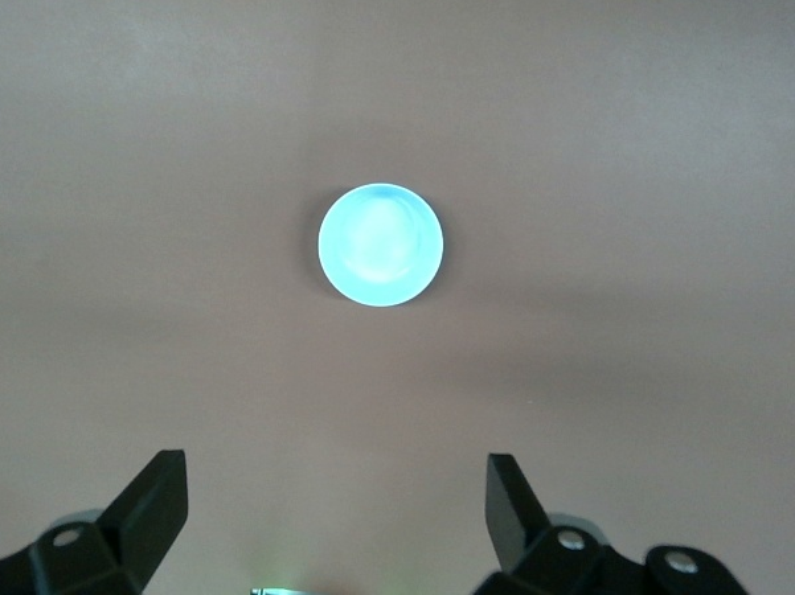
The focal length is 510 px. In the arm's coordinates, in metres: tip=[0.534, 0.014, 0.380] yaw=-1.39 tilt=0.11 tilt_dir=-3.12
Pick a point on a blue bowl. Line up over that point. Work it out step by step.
Blue bowl: pixel (381, 246)
Where the gripper would land: (366, 258)
Error right in the image ≈ 0.015 m
Error up in the image ≈ 0.011 m
Image right, in the arm's axes = (cos(yaw), sin(yaw)) = (cos(-1.39), sin(-1.39)) = (0.180, -0.984)
Image up, in the arm's axes = (-sin(yaw), cos(yaw)) = (0.984, 0.180)
Move = error right × image right + error up × image up = 0.015 × (0.180, -0.984) + 0.011 × (0.984, 0.180) = (0.014, -0.013) m
New position = tip + move = (0.534, 0.014) + (0.014, -0.013) = (0.548, 0.001) m
Distance to move = √(0.014² + (-0.013)²) = 0.019 m
Lined up before moving (within 0.02 m)? 0.019 < 0.02, so yes
